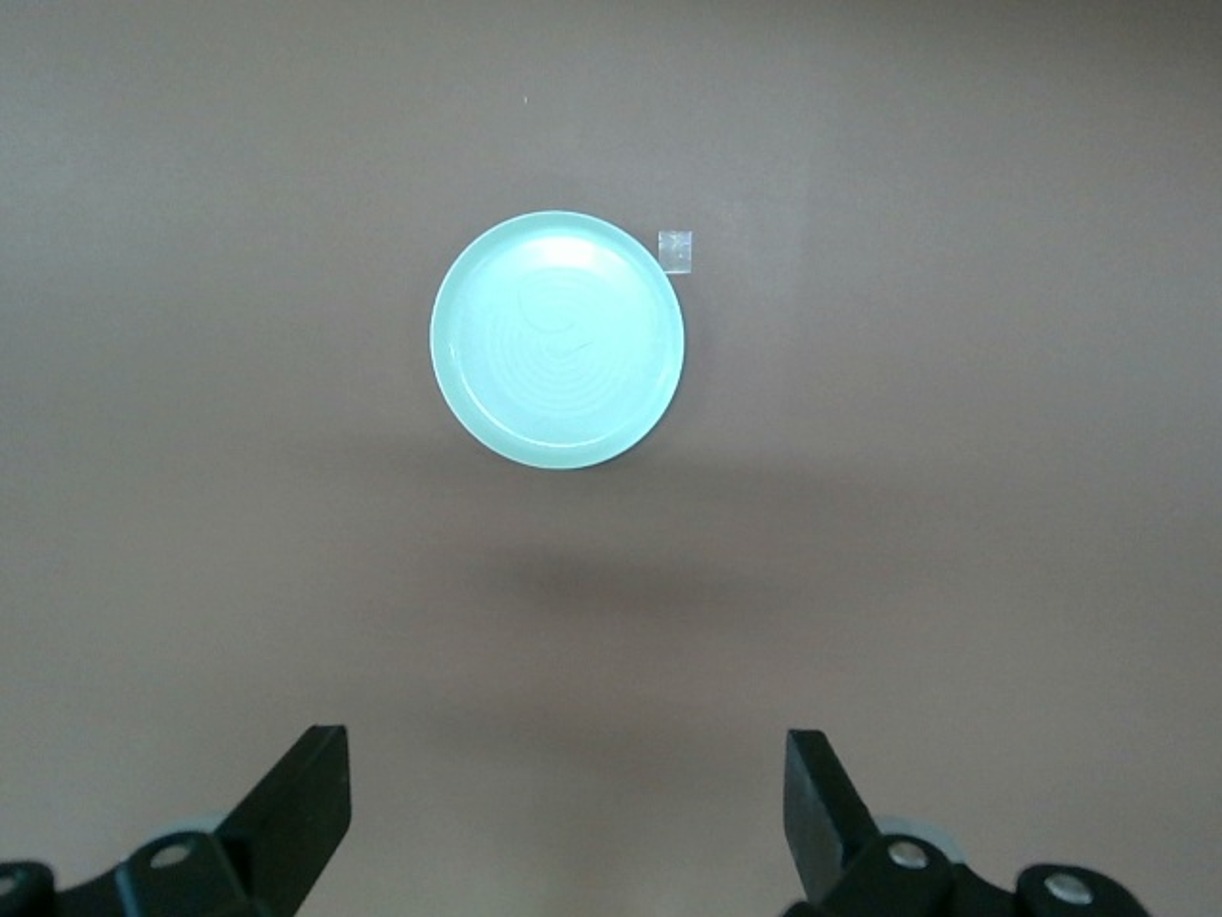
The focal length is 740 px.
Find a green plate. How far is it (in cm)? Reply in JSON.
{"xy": [558, 339], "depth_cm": 54.9}
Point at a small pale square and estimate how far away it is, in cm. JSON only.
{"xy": [674, 249], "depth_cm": 53.6}
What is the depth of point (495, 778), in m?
0.625
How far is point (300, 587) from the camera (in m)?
0.601
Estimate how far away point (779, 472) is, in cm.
56.3
